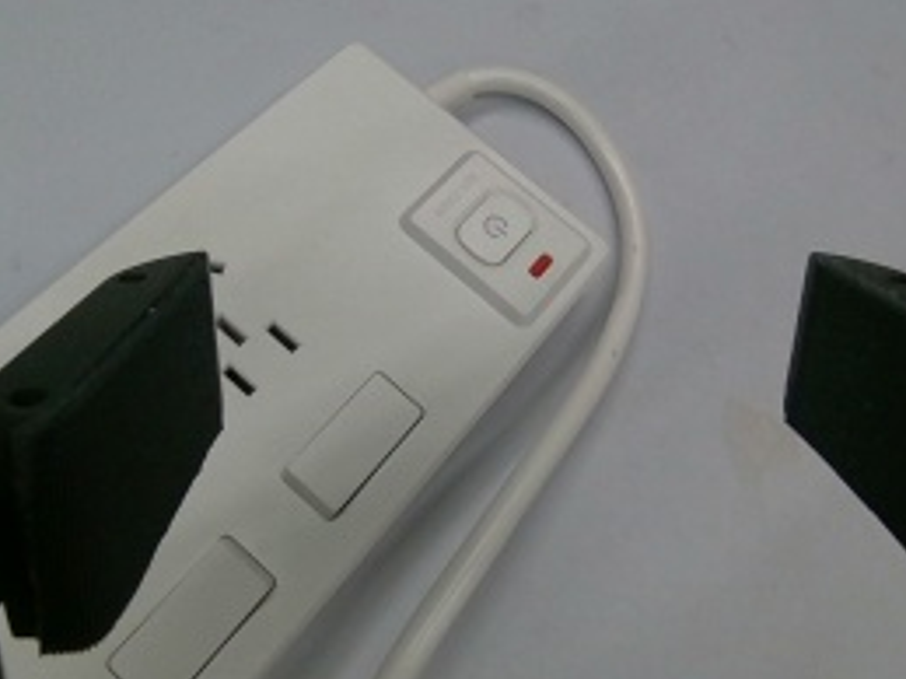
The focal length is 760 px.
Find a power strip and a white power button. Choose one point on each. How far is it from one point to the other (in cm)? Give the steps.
Power strip: at (407, 264), depth ≈ 17.0 cm
White power button: at (494, 229), depth ≈ 17.4 cm
Gap across the image ≈ 2.1 cm
Depth gap = 17.4 - 17.0 = 0.4 cm
Total distance = √(gap across the image² + depth gap²) = √(2.1² + 0.4²) = 2.1 cm
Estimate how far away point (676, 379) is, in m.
0.20
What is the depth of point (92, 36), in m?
0.21
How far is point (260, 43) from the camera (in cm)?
21.4
